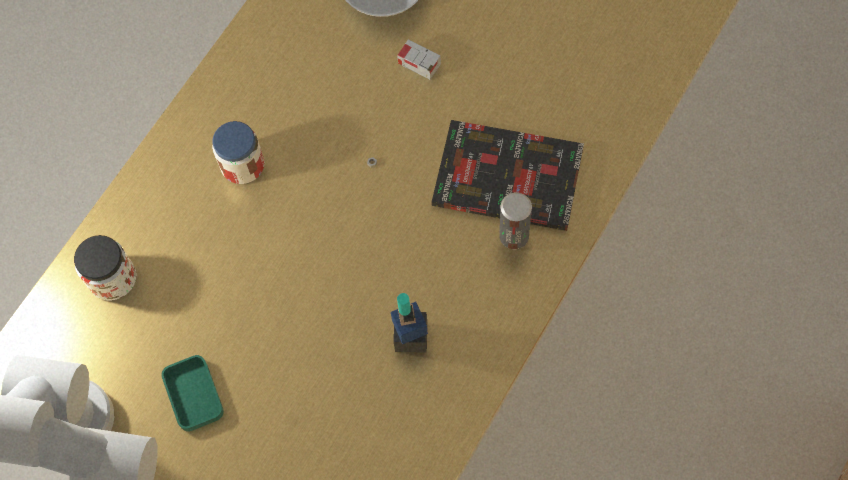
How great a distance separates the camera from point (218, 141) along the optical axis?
92.15 inches

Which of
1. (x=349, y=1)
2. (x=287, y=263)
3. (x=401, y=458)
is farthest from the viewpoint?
(x=349, y=1)

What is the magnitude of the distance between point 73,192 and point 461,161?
1351 millimetres

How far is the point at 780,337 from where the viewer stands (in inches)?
123.78

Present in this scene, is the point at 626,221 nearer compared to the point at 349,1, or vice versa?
the point at 349,1

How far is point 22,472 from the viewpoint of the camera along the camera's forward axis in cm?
308.3

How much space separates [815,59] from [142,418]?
2.05 metres

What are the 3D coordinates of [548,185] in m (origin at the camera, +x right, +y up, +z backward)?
(0.224, 0.098, -2.381)

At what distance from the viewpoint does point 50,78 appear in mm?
3490

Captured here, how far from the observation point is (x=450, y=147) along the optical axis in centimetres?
241.7

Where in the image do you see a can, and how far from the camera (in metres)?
[515,220], 2.233 metres

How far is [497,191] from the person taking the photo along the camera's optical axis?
238.0 cm

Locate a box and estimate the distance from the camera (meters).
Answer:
(419, 59), 2.473 meters

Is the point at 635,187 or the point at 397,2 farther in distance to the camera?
the point at 635,187

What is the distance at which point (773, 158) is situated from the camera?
3.33 metres

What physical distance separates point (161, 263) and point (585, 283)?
3.970ft

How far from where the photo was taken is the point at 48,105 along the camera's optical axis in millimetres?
3458

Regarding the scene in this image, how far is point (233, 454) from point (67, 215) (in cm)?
131.7

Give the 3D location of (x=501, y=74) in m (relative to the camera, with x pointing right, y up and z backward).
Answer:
(0.146, 0.312, -2.491)
